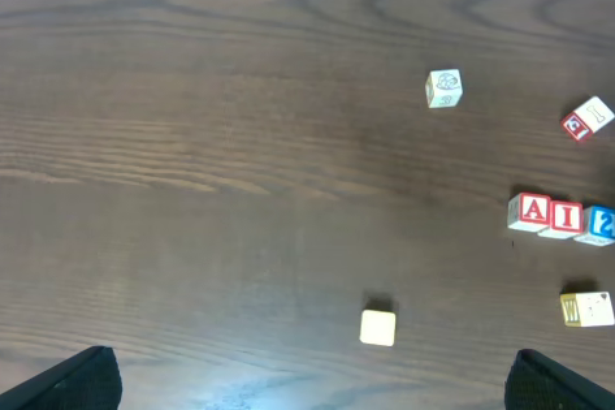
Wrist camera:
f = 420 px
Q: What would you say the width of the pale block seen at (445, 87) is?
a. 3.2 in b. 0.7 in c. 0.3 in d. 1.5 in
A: d. 1.5 in
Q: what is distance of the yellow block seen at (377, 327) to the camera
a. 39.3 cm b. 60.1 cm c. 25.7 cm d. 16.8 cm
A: a. 39.3 cm
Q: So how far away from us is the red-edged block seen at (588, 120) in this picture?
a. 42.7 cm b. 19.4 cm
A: a. 42.7 cm
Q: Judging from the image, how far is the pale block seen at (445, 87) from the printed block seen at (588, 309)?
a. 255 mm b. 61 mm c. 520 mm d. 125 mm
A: a. 255 mm
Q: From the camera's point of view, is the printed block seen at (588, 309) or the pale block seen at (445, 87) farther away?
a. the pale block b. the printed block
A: a. the pale block
